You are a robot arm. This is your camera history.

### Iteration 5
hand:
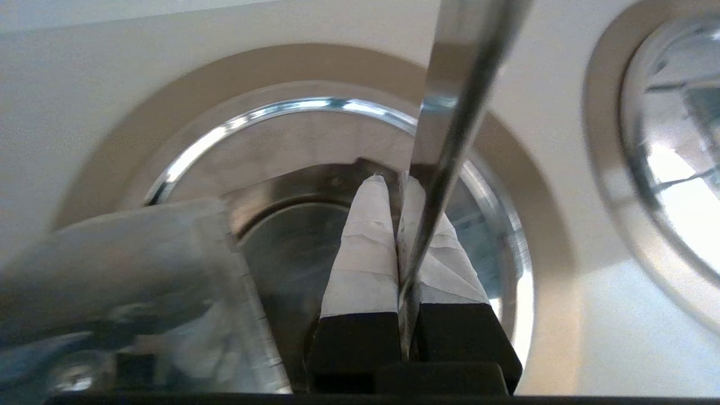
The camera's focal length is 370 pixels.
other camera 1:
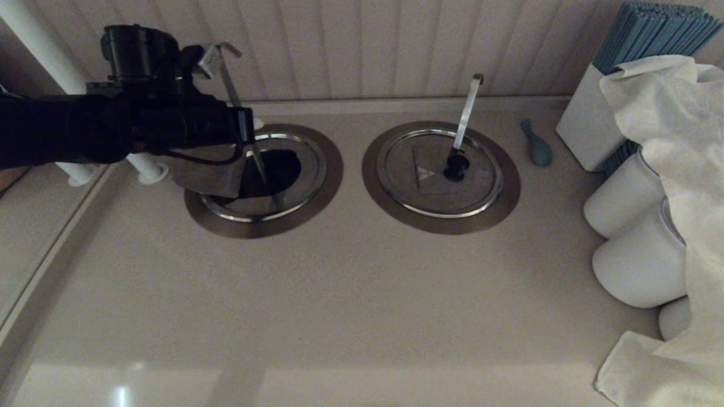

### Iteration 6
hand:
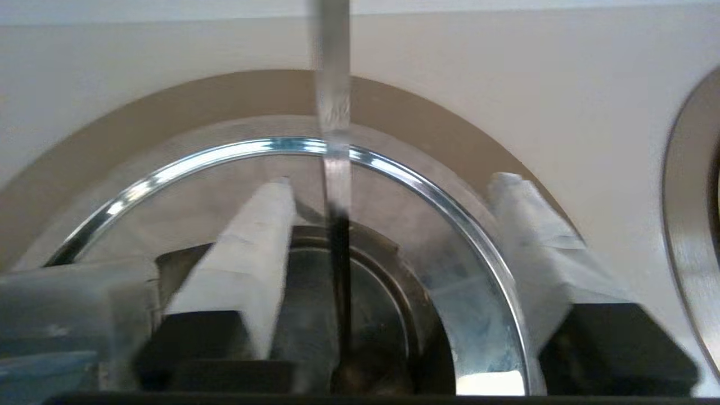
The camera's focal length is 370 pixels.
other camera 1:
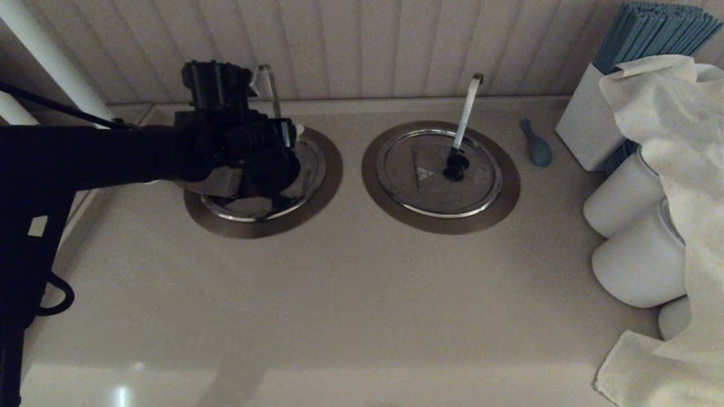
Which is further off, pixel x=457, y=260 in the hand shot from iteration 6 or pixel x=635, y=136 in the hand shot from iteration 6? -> As for pixel x=457, y=260 in the hand shot from iteration 6 and pixel x=635, y=136 in the hand shot from iteration 6, the farther away is pixel x=635, y=136 in the hand shot from iteration 6.
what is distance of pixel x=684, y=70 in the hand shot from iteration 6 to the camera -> The camera's distance to pixel x=684, y=70 in the hand shot from iteration 6 comes out to 0.228 m.
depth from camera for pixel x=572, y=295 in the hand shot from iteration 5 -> The z-distance from the camera to pixel x=572, y=295 in the hand shot from iteration 5 is 0.235 m.
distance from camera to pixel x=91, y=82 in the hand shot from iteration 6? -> Pixel x=91, y=82 in the hand shot from iteration 6 sits 0.187 m from the camera.
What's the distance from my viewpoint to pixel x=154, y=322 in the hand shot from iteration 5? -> The z-distance from the camera to pixel x=154, y=322 in the hand shot from iteration 5 is 0.180 m.
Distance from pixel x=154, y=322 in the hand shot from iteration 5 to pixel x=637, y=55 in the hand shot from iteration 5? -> Going straight from pixel x=637, y=55 in the hand shot from iteration 5 to pixel x=154, y=322 in the hand shot from iteration 5 covers 0.382 m.
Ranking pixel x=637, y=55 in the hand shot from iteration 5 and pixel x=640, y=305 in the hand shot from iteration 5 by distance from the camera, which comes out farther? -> Out of pixel x=637, y=55 in the hand shot from iteration 5 and pixel x=640, y=305 in the hand shot from iteration 5, the one further from the camera is pixel x=637, y=55 in the hand shot from iteration 5.
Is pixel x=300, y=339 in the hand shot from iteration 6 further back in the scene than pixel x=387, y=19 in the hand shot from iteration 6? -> no
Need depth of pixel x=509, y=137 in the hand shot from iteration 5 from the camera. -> The z-distance from the camera to pixel x=509, y=137 in the hand shot from iteration 5 is 0.253 m.
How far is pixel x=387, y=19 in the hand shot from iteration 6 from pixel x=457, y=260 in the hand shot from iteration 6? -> Between pixel x=387, y=19 in the hand shot from iteration 6 and pixel x=457, y=260 in the hand shot from iteration 6, the distance is 0.145 m.
